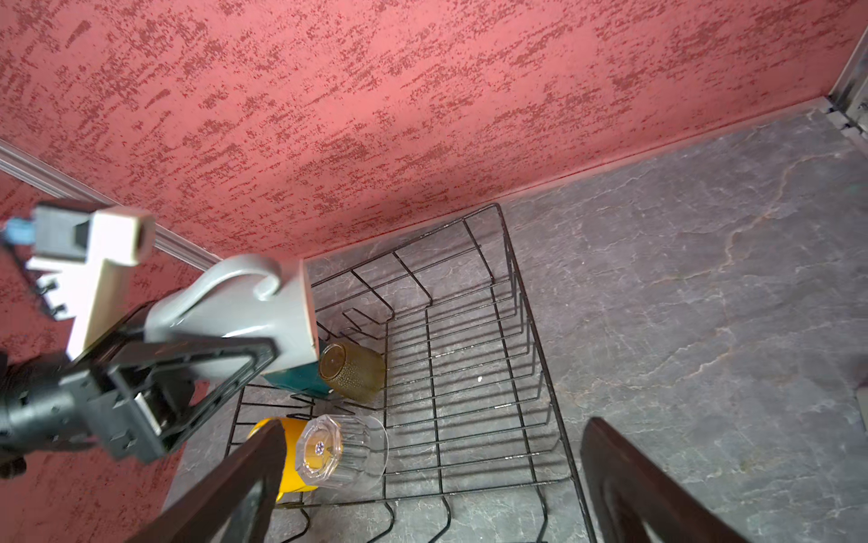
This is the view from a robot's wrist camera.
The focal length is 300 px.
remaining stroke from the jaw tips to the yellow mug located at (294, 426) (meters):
0.207
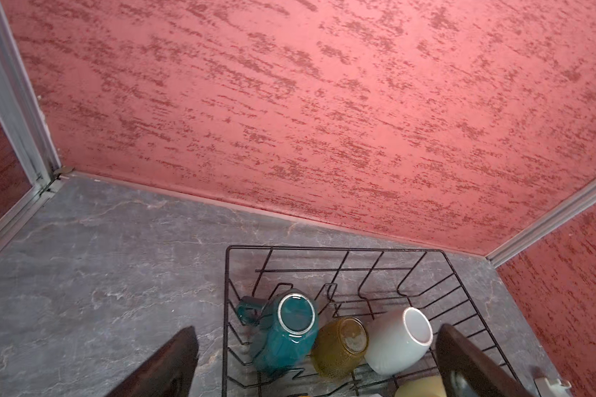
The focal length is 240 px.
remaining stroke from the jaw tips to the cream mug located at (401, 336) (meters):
0.170
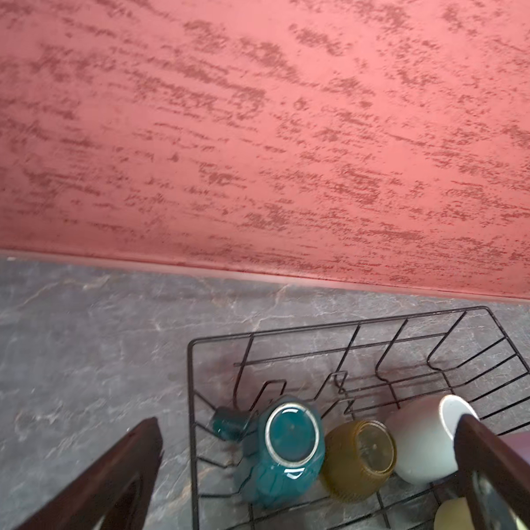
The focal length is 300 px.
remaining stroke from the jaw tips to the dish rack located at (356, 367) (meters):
0.291
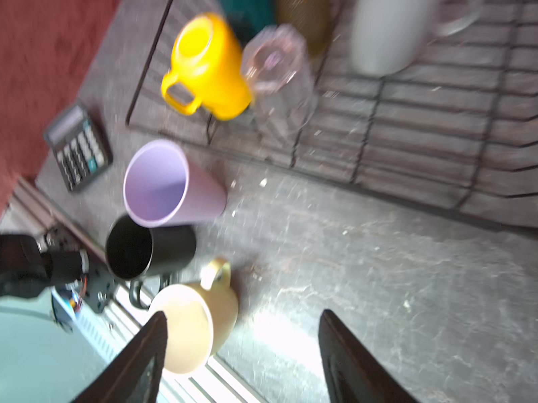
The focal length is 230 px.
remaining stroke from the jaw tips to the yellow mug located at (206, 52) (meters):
0.227
